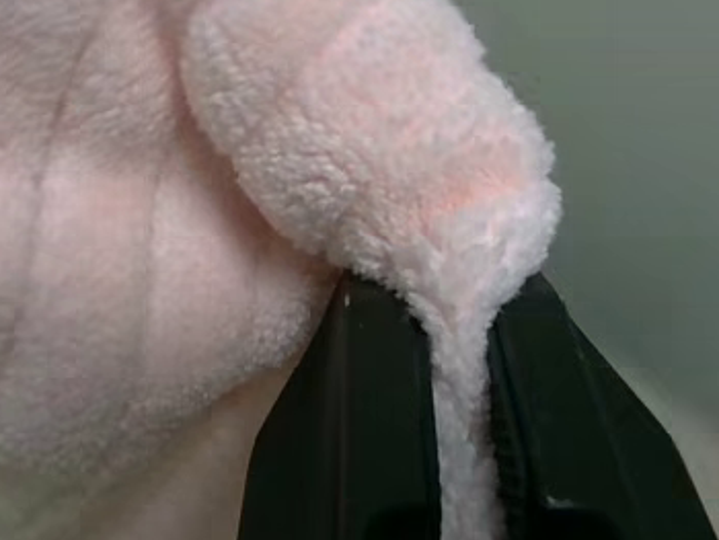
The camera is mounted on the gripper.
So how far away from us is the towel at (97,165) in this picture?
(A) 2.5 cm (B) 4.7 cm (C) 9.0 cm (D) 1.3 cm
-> C
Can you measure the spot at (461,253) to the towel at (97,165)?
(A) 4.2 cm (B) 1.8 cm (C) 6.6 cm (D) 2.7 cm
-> A
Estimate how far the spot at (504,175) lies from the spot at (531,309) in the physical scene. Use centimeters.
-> 1.5 cm
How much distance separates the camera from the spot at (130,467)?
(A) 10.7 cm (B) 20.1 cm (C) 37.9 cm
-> A
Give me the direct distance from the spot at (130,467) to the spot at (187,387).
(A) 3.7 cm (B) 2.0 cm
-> B
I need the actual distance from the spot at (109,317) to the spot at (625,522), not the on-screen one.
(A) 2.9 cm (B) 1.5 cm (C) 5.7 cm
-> C
